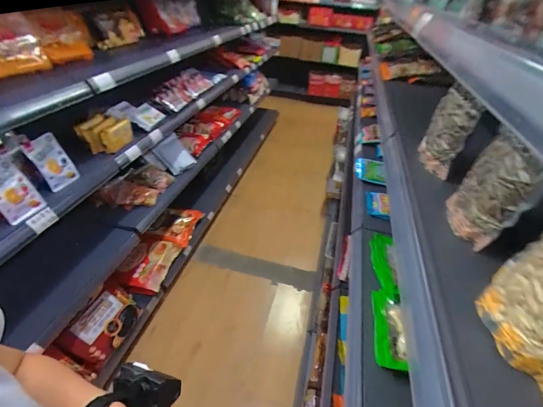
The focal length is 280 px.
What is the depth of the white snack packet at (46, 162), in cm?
85.6
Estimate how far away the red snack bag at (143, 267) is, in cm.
148.4
